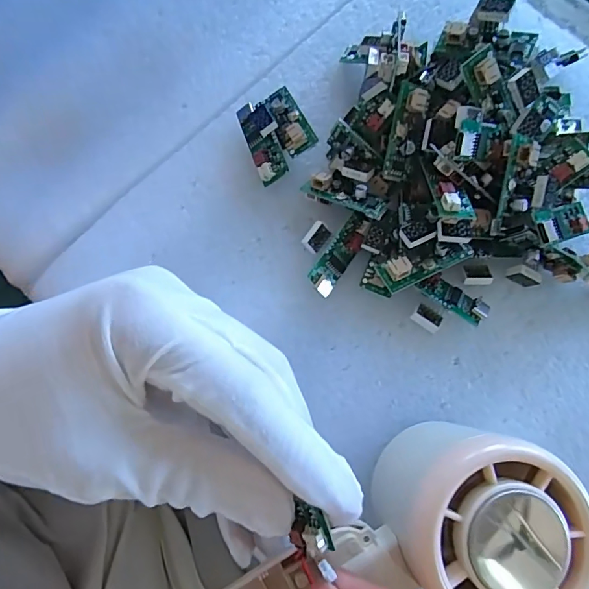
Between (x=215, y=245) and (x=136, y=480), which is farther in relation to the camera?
(x=215, y=245)

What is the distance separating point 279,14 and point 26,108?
13.5 cm

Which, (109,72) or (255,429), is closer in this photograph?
(255,429)

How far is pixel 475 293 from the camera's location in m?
0.195

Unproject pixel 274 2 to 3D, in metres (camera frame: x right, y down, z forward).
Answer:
(-0.010, -0.148, 0.233)

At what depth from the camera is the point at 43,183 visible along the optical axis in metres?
0.219

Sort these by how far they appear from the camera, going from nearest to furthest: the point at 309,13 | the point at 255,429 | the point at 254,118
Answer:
1. the point at 255,429
2. the point at 254,118
3. the point at 309,13

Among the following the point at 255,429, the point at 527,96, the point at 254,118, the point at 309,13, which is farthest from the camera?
the point at 309,13

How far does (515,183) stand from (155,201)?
0.152 metres

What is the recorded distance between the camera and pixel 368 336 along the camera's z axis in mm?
195

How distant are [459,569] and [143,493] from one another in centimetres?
9.3

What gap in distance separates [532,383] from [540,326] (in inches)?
0.96

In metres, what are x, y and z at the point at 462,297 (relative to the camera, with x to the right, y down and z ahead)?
(0.071, 0.001, 0.195)

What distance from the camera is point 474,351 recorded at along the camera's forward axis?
0.636ft

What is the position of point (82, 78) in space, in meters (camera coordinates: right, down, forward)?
(-0.104, -0.106, 0.225)

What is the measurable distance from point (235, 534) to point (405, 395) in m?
0.085

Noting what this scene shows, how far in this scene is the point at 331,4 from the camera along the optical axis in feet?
0.749

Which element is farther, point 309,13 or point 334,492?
point 309,13

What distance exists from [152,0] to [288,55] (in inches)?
2.99

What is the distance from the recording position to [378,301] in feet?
0.646

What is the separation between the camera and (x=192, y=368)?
13.0cm

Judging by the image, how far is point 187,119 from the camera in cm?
21.6

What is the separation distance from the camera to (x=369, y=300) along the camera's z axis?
19.7 centimetres
